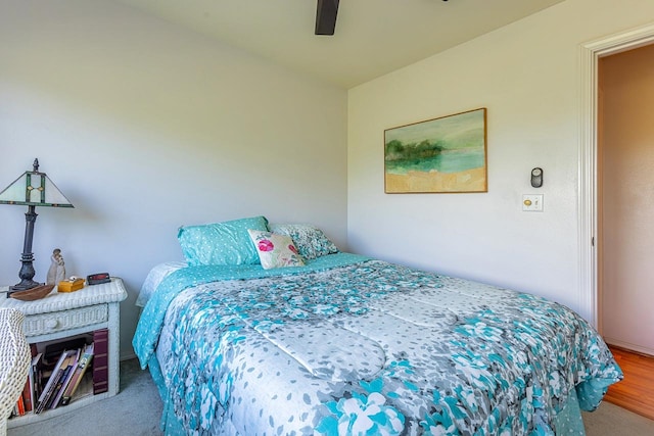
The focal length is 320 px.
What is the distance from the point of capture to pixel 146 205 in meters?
2.26

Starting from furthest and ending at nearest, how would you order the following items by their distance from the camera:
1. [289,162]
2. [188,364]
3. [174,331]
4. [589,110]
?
1. [289,162]
2. [589,110]
3. [174,331]
4. [188,364]

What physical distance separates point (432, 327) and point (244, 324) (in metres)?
0.69

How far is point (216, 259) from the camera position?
2107mm

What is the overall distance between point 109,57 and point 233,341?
213 centimetres

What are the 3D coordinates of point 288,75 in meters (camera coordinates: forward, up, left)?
(2.98, 1.35, 0.36)

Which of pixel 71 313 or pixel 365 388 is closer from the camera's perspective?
pixel 365 388

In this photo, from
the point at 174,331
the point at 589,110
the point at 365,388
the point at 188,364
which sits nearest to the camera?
the point at 365,388

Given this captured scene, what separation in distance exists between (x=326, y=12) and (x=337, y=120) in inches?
74.9

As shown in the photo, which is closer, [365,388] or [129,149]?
[365,388]

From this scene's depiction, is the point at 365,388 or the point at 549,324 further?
the point at 549,324

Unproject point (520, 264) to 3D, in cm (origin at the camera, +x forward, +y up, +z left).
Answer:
(222, -33, -136)

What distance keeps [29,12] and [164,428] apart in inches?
95.3

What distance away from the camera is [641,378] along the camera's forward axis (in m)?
2.14

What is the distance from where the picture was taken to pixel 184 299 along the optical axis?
4.95 feet

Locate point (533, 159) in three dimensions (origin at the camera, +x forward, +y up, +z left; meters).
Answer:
(2.14, 0.39, -1.40)

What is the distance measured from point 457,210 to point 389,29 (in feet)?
4.83

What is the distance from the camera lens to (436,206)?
8.86ft

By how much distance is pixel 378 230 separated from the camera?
126 inches

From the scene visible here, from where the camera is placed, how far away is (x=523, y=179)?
219cm

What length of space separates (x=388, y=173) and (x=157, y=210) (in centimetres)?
203

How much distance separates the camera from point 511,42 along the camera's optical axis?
2.22 metres

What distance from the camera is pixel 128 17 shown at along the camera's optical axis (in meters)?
2.16
